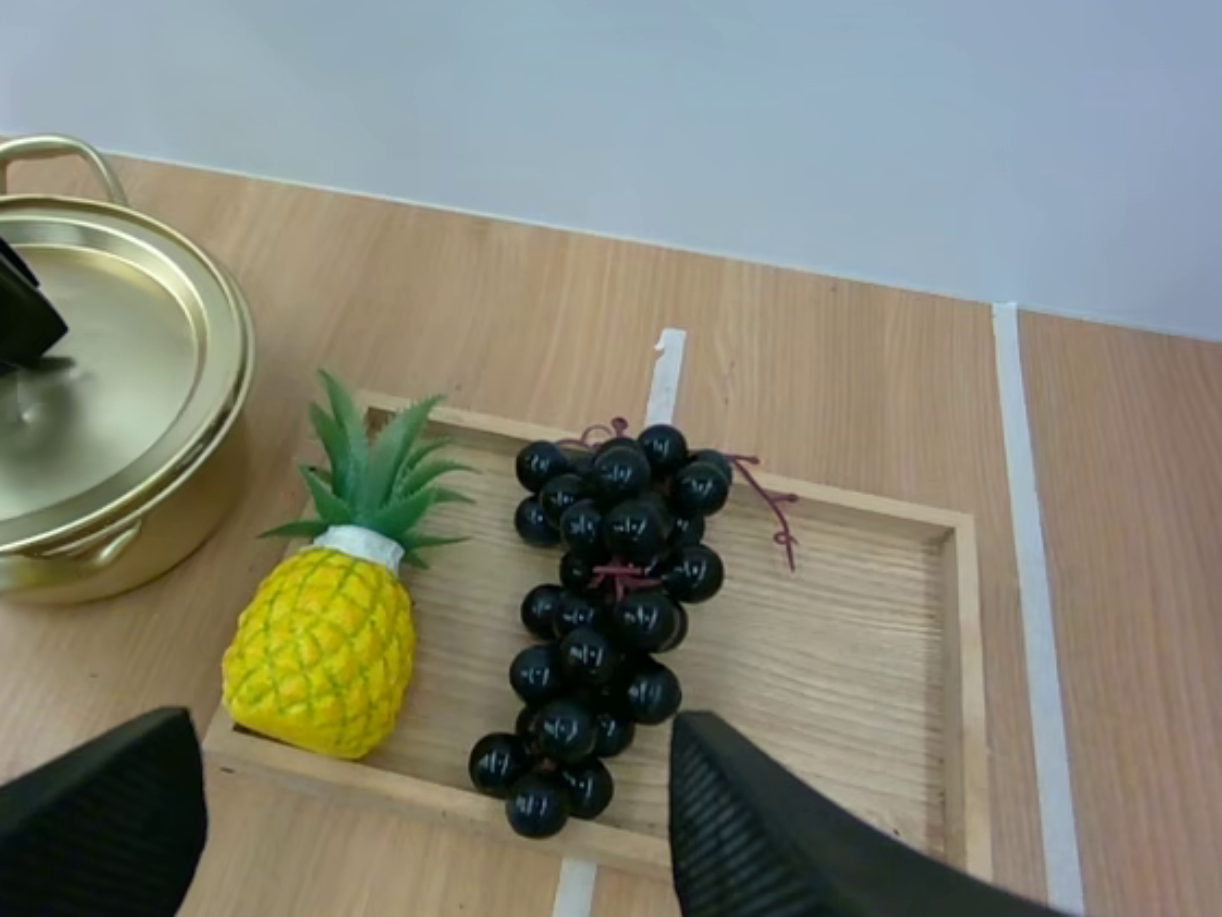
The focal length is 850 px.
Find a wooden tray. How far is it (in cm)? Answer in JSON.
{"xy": [841, 663], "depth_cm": 32.1}
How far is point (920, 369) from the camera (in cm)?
40.7
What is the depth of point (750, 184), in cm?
40.6
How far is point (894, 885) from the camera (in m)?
0.07
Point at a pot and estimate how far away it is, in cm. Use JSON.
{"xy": [57, 482], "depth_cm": 28.0}
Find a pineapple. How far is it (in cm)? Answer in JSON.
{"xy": [319, 661], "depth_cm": 25.6}
